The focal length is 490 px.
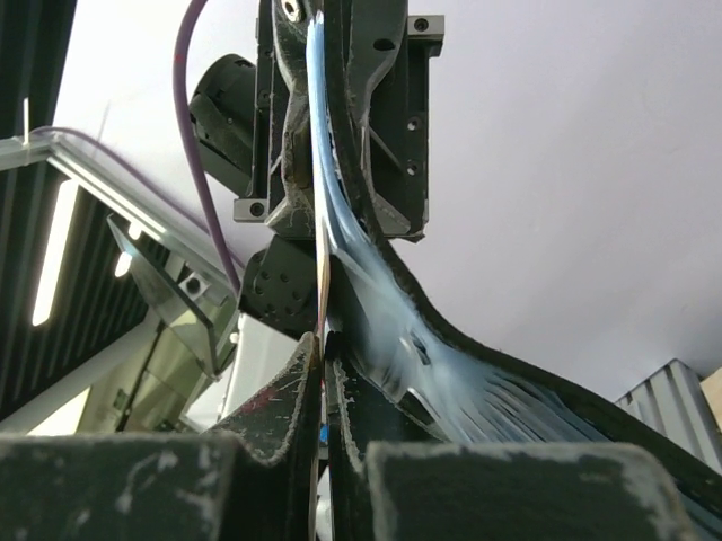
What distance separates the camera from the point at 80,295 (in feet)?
11.771

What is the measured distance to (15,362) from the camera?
10.814 ft

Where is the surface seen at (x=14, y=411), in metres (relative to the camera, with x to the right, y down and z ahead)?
(-2.711, 1.108, 3.648)

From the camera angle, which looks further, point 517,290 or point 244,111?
point 517,290

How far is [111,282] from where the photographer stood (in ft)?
12.732

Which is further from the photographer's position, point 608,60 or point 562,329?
point 562,329

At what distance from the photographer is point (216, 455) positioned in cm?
3.3

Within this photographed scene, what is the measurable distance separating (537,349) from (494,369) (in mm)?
593

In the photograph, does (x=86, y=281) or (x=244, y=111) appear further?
(x=86, y=281)

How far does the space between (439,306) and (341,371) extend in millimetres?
581

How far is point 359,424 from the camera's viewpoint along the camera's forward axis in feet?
0.258

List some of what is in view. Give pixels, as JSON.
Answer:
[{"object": "thin credit card", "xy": [320, 271]}]

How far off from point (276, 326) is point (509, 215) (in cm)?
37.8

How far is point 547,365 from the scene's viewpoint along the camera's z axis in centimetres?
66.2

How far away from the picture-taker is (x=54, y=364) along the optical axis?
12.524 feet

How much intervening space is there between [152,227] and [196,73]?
0.819 feet

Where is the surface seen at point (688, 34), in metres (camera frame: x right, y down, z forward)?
(0.310, -0.224, 0.473)

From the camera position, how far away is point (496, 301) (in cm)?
64.8
